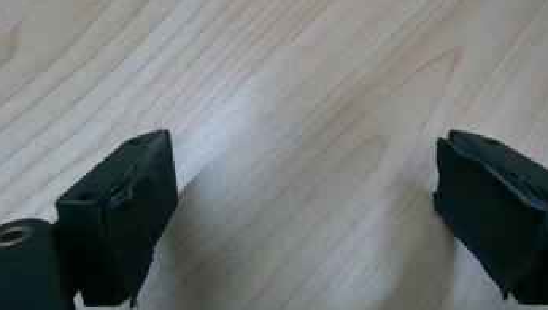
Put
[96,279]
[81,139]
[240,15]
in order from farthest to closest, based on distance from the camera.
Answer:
[240,15], [81,139], [96,279]

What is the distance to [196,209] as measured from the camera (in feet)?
0.331

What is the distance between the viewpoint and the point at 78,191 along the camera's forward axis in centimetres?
6.4

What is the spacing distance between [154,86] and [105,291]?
0.075 m

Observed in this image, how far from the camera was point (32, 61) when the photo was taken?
0.126 m

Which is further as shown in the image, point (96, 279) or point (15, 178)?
point (15, 178)

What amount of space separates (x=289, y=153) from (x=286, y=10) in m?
0.061

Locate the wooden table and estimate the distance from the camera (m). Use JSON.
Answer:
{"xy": [304, 65], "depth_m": 0.122}

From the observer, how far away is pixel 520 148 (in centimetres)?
10.7

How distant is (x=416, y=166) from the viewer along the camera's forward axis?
0.105m

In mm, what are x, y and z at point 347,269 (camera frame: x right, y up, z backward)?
(20, -31, -92)

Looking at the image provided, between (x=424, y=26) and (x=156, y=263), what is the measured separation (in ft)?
0.407

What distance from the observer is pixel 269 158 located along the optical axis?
0.107m

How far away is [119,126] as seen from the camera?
0.113 meters

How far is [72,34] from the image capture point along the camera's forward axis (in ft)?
0.430

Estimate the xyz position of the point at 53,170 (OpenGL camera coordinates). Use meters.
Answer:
(-0.068, -0.005, -0.107)

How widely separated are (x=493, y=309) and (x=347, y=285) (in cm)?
3.8

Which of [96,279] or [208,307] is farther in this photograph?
[208,307]
